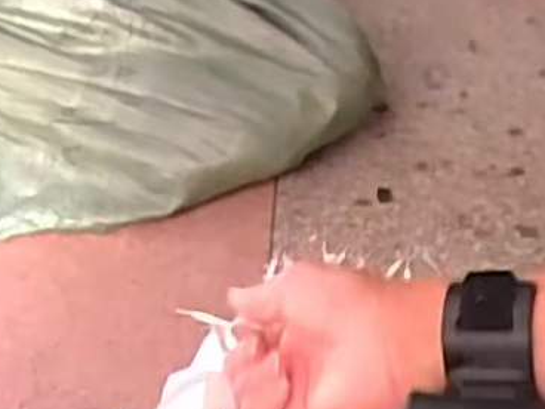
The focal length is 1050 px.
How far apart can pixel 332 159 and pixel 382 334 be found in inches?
36.37

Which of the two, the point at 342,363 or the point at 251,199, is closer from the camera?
the point at 342,363

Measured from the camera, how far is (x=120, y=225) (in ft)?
4.243

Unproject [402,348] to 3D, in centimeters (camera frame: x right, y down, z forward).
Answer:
(5.4, 6.0, 43.5)

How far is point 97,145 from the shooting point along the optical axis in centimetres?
130.8

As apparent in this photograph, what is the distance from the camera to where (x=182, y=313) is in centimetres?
120.1

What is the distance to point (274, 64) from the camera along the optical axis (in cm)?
128.7

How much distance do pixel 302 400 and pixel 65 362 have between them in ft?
2.400

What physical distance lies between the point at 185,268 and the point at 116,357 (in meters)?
0.135

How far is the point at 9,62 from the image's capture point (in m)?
1.325

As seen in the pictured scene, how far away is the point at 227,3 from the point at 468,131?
0.394 m

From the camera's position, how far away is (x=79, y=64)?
133.4 cm

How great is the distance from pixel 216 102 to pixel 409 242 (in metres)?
0.290

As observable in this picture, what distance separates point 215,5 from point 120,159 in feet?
0.762

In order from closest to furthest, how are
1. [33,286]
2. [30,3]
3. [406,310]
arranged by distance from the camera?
[406,310]
[33,286]
[30,3]

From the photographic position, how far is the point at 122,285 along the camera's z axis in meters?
1.244

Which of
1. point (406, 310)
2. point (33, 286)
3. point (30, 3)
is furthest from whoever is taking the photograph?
point (30, 3)

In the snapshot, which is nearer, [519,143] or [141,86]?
[141,86]

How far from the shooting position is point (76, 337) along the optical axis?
1.180m

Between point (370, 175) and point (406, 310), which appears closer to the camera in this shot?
point (406, 310)

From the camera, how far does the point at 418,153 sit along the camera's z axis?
1.435 m

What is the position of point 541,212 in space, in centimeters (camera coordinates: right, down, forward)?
(33.1, 1.0, 128.2)

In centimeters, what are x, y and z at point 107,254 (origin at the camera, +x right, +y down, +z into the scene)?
(-20.0, 6.0, 127.9)
